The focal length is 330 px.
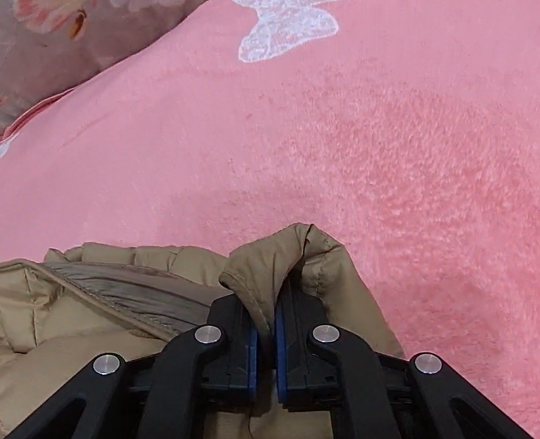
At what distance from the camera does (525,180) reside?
123mm

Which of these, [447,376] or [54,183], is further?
[54,183]

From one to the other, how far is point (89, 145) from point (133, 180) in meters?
0.13

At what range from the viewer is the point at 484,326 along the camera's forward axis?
100 mm

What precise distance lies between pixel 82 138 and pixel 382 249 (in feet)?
1.16

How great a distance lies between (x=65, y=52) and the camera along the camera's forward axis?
1.394ft

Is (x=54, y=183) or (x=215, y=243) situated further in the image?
(x=54, y=183)

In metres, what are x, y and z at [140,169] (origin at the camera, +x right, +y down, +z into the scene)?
(-0.106, -0.039, 0.253)

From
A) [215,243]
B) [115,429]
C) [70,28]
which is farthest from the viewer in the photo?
[70,28]

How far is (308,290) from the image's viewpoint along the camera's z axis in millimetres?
110

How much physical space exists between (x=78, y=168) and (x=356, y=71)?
289mm

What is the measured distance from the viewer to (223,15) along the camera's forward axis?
1.284ft

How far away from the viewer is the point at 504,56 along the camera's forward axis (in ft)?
0.56

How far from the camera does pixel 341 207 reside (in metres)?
0.16

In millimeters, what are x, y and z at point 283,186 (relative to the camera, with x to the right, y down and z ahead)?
(8, -19, 183)

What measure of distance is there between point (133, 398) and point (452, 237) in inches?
5.22

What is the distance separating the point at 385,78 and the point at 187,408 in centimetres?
22.0

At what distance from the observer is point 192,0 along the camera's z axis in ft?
1.45

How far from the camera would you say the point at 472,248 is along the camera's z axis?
4.71 inches

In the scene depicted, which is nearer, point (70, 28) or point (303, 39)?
point (303, 39)

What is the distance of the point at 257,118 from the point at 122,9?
382 mm

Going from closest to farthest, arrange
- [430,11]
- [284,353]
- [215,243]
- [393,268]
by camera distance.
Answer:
1. [284,353]
2. [393,268]
3. [215,243]
4. [430,11]

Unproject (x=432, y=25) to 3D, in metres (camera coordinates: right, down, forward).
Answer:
(0.141, -0.163, 0.220)
